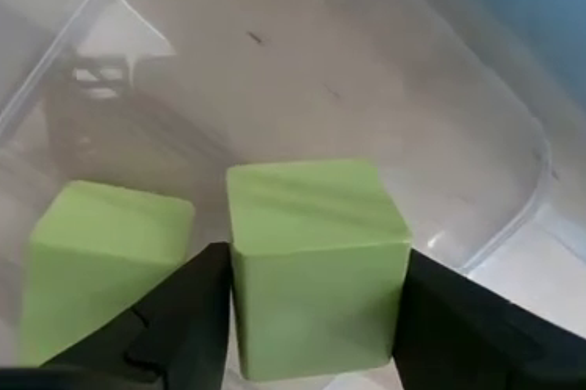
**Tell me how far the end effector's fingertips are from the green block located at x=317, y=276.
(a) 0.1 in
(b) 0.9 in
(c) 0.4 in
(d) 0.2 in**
b

